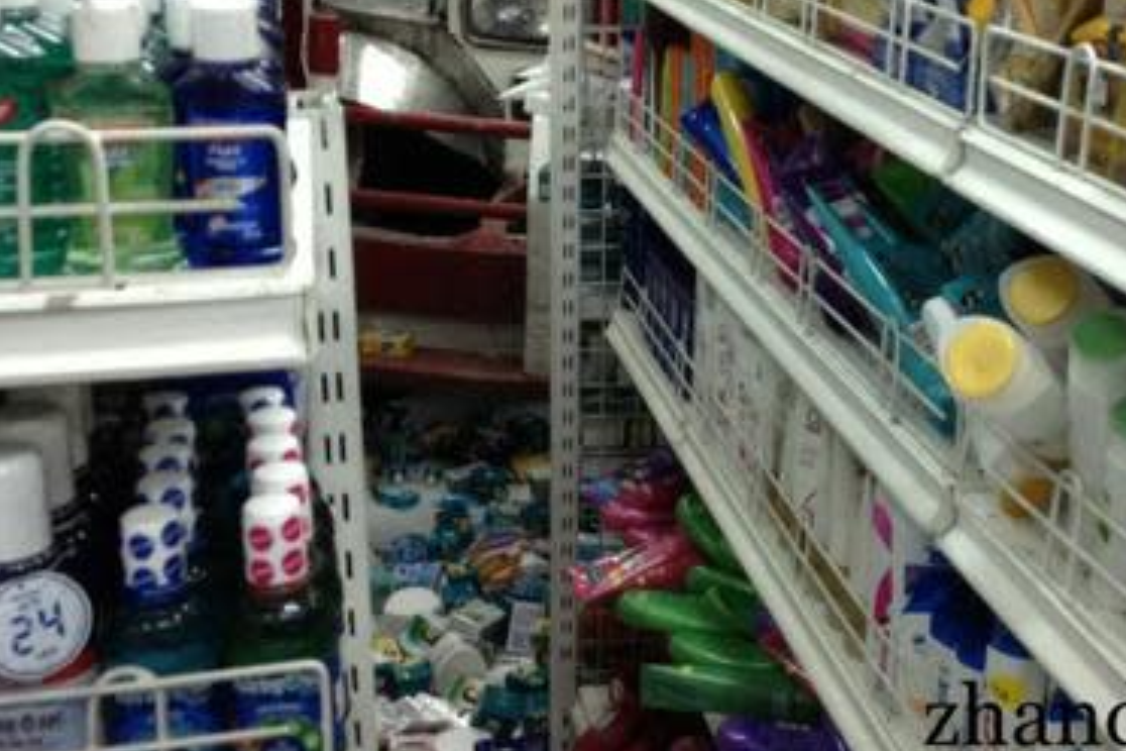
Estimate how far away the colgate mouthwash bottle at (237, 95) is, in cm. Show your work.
Endpoints: (224, 0), (237, 266)
True size ≈ 17.6 cm
Size in the image = √((237 − 224)² + (266 − 0)²) = 266 px
Focal length ≈ 1550 px
Distance = focal length × true size / size in the image = 1550 × 17.6 / 266 = 102.6 cm
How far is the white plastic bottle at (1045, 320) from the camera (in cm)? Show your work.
Endpoints: (1027, 256), (1064, 372)
True size ≈ 9.7 cm
Size in the image = √((1064 − 1027)² + (372 − 256)²) = 122 px
Distance = focal length × true size / size in the image = 1550 × 9.7 / 122 = 123.2 cm
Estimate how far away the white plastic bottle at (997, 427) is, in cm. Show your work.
Endpoints: (961, 316), (1043, 512)
True size ≈ 16.4 cm
Size in the image = √((1043 − 961)² + (512 − 316)²) = 212 px
Distance = focal length × true size / size in the image = 1550 × 16.4 / 212 = 119.9 cm
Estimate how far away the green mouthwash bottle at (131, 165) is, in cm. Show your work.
Endpoints: (107, 0), (122, 272)
True size ≈ 17.4 cm
Size in the image = √((122 − 107)² + (272 − 0)²) = 272 px
Distance = focal length × true size / size in the image = 1550 × 17.4 / 272 = 99.2 cm
